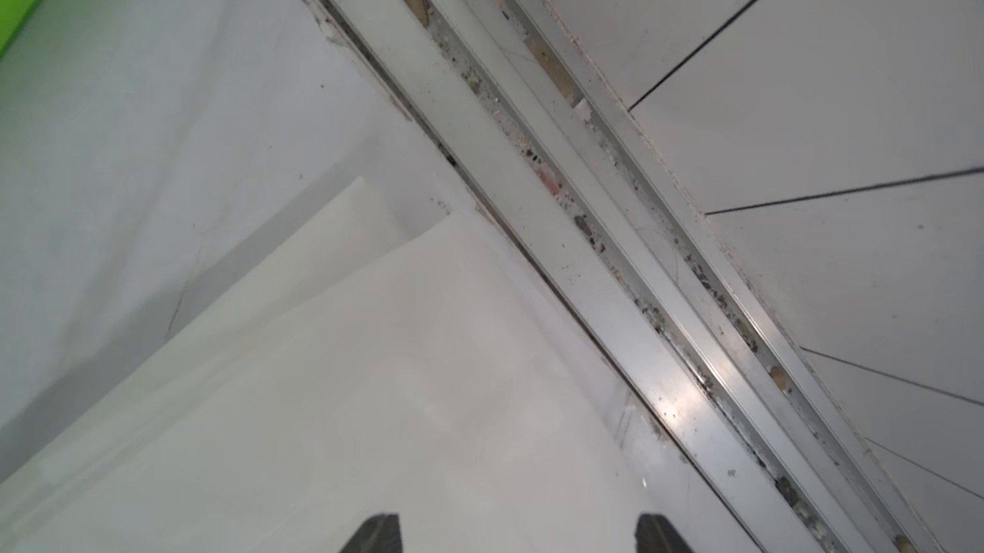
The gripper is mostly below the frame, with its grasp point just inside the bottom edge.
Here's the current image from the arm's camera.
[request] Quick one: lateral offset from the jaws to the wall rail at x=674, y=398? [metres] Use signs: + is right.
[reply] 0.062
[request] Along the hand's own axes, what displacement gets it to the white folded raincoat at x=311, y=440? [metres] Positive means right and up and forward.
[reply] [-0.072, -0.024, 0.051]
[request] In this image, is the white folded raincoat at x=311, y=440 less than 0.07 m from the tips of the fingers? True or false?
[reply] False
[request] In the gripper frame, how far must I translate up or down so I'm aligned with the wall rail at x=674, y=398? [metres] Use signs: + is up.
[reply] -0.031
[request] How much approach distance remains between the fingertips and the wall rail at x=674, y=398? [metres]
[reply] 0.081
